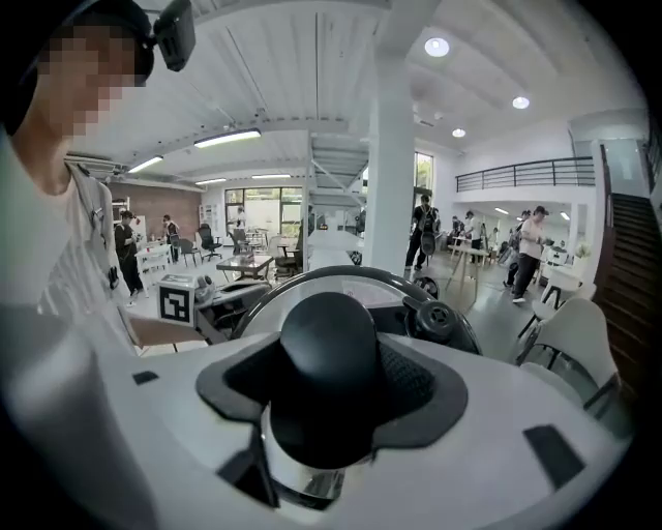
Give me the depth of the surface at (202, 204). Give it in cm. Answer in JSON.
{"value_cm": 494.4}
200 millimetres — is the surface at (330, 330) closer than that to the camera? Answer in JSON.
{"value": true}
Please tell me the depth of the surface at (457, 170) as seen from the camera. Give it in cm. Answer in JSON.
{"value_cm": 480.2}
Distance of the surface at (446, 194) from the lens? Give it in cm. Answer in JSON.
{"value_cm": 514.4}
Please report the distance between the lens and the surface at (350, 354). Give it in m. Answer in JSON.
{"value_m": 0.087}
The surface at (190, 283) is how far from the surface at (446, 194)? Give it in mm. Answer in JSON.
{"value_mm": 7439}
